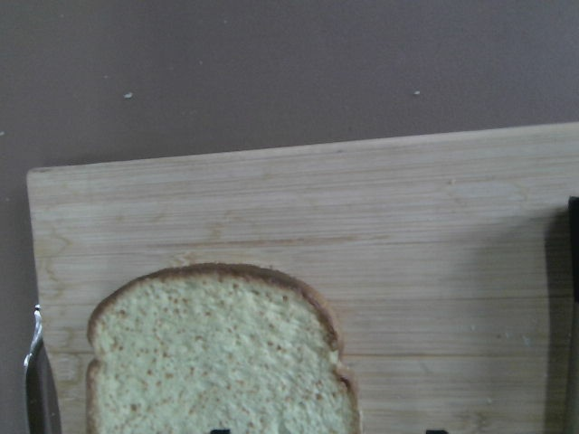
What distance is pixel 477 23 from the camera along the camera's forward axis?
174 mm

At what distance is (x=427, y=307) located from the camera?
171 mm

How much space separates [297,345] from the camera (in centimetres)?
16.2

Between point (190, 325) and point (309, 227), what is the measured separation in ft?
0.21

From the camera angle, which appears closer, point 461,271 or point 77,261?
point 461,271

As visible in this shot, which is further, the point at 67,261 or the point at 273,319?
the point at 67,261

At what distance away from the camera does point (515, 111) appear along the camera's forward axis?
0.566ft

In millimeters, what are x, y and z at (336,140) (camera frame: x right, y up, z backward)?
(20, 34, -187)

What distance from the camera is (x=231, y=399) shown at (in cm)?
16.6

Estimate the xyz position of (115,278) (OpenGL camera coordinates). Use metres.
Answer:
(-0.080, -0.028, -0.191)

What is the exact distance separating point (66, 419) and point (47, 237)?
0.09 meters

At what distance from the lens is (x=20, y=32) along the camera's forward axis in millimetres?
211

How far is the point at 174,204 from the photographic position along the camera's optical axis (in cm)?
18.5

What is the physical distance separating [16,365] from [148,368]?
3.95 inches

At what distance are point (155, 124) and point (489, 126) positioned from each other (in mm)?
151

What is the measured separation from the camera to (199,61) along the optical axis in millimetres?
196

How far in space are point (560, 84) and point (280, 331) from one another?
0.492ft

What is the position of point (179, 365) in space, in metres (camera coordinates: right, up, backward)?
(-0.044, -0.060, -0.168)

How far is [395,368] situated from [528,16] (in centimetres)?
15.4

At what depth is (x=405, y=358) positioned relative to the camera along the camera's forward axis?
0.17 metres
